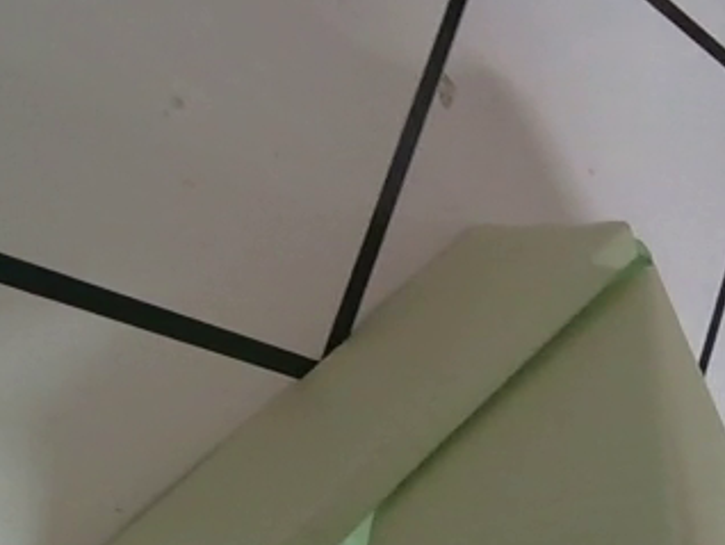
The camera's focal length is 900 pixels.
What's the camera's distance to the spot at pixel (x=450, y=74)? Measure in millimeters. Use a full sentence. The estimated depth of the spot at pixel (x=450, y=74) from the camera is 166 mm.
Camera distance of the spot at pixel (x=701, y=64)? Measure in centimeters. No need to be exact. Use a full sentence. Looking through the camera, the spot at pixel (x=701, y=64) is about 20 cm away.
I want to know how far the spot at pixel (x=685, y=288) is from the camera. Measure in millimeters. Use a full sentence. In this image, the depth of the spot at pixel (x=685, y=288) is roughly 207 mm.
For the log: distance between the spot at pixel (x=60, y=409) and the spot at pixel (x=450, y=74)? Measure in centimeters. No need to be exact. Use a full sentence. The vector from the spot at pixel (x=60, y=409) to the spot at pixel (x=450, y=74) has a length of 9 cm.
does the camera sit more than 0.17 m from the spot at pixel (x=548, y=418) No
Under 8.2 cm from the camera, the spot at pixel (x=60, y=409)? No
